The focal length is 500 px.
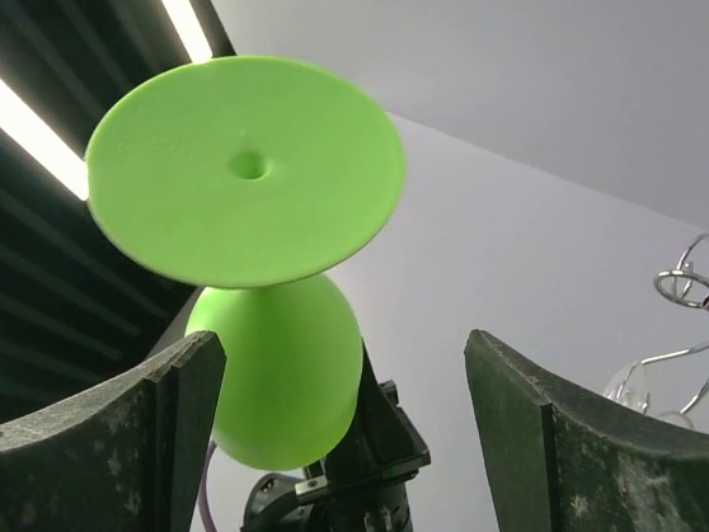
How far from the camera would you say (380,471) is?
0.273 m

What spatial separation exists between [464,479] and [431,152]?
0.601 m

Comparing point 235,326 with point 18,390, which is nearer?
point 235,326

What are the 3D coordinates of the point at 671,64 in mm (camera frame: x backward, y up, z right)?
(-634, 259, 407)

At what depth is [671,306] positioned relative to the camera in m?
0.811

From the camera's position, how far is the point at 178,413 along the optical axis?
4.45 inches

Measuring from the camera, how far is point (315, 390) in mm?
184

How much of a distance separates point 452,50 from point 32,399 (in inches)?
89.43

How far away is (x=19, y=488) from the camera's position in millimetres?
62

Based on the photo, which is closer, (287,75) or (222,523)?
(287,75)

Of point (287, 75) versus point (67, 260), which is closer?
point (287, 75)

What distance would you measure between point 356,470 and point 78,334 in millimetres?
2344

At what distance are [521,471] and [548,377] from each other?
2.0 centimetres

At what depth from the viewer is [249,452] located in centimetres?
20.4

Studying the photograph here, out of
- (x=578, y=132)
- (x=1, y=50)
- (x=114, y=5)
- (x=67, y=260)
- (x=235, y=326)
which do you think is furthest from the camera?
(x=67, y=260)

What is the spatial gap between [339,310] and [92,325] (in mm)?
2449

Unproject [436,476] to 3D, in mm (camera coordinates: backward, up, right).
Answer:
(-753, -324, 126)

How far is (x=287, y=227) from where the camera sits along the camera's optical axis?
0.352 feet

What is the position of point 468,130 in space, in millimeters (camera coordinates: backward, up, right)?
(-957, 260, 218)

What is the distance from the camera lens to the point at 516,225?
90.5cm

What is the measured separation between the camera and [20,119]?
5.201 feet

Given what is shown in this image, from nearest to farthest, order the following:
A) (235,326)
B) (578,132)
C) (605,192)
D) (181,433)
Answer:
(181,433)
(235,326)
(578,132)
(605,192)

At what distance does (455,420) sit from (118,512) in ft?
2.472
